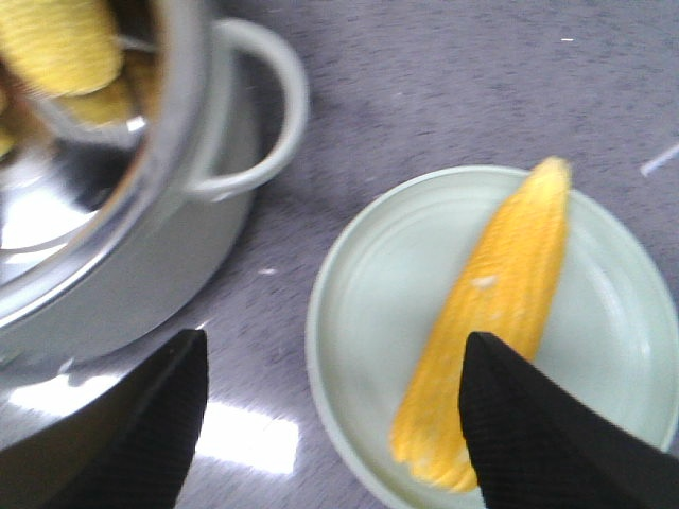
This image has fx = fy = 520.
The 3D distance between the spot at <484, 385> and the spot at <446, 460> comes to 16.6 cm.
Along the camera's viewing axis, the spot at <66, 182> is 29.5 cm out.
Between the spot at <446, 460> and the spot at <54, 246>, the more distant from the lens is the spot at <54, 246>.
